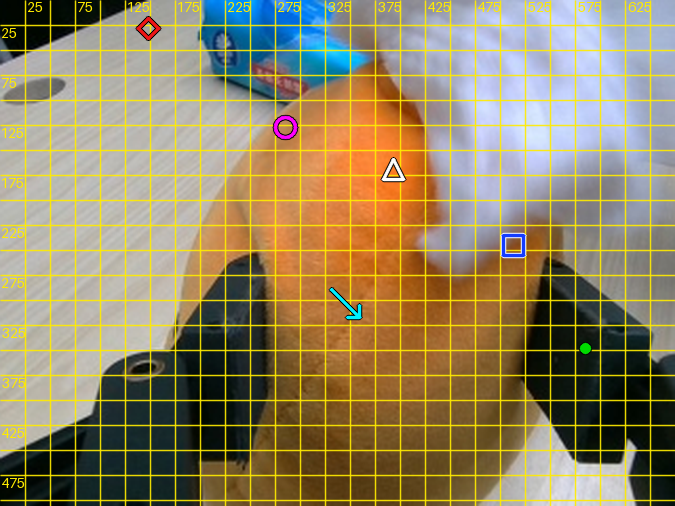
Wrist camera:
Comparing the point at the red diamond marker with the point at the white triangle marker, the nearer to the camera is the point at the white triangle marker.
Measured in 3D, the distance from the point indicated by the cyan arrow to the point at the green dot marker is 3.8 cm.
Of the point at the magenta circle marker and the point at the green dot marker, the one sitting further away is the point at the magenta circle marker.
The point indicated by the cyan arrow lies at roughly 8.1 cm from the camera.
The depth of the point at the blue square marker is 8.3 cm.
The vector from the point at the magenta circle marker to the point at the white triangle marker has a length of 3.0 cm.
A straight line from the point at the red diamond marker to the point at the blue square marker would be 52.8 cm long.
